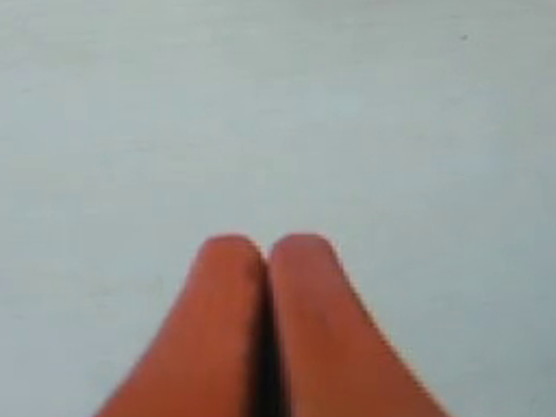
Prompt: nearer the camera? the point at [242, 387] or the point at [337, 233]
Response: point at [242, 387]

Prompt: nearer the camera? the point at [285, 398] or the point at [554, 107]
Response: point at [285, 398]

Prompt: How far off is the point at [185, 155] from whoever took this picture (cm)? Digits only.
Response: 31.7

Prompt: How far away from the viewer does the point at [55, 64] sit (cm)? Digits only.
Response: 31.7

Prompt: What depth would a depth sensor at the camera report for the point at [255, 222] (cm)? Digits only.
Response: 31.6

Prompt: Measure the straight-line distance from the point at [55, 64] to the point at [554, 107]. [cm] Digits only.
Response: 15.6

